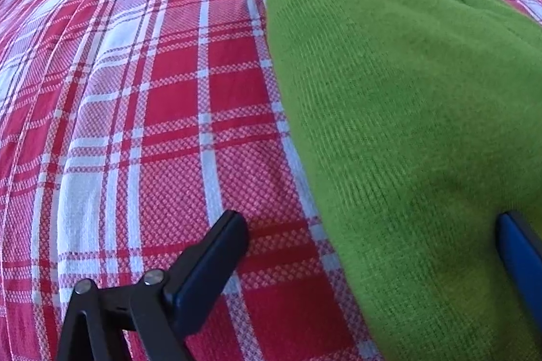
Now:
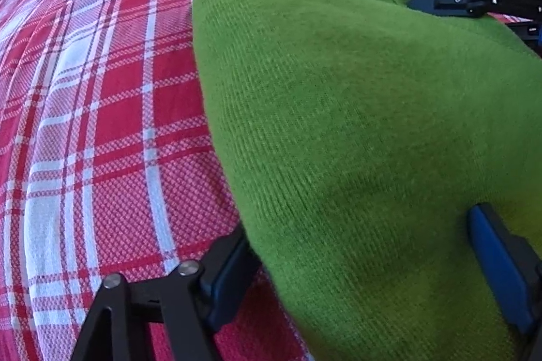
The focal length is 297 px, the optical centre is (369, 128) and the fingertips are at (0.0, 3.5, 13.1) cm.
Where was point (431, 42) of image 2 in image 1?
[501, 53]
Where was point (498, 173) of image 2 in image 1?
out of view
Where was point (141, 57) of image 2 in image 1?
[195, 43]
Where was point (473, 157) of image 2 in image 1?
[532, 166]
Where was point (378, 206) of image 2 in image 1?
[456, 203]
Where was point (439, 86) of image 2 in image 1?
[507, 97]
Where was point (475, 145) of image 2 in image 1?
[535, 156]
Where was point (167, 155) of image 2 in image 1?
[224, 140]
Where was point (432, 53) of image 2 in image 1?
[501, 65]
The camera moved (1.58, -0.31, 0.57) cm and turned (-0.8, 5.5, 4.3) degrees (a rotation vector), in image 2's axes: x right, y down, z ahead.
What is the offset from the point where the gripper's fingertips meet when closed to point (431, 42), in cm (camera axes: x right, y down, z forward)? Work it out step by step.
In image 1: (501, 53)
Lens distortion: too large to triangulate
Depth by eye ≈ 13.4 cm
Right of the camera ≈ 2.9 cm
Down from the camera ≈ -4.1 cm
From the fingertips = (right, down, depth) − fingertips = (2.9, -4.1, 13.4) − (0.0, 3.5, 13.1) = (2.9, -7.6, 0.3) cm
Between the fingers? no
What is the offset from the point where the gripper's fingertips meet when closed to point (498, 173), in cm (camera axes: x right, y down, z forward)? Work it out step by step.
In image 1: out of view, so can't triangulate
Depth by eye ≈ 11.7 cm
Right of the camera ≈ 5.5 cm
Down from the camera ≈ 1.9 cm
From the fingertips = (right, down, depth) − fingertips = (5.5, 1.9, 11.7) − (0.0, 3.5, 13.1) = (5.5, -1.6, -1.4) cm
Between the fingers? no
